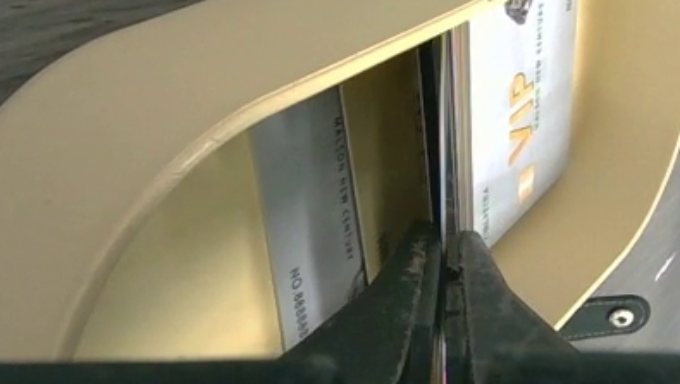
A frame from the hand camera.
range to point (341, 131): 0.161 meters
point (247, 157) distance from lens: 0.145 meters
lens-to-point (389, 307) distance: 0.098 meters
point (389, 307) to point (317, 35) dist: 0.039 meters
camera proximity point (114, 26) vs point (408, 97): Point (114, 26)
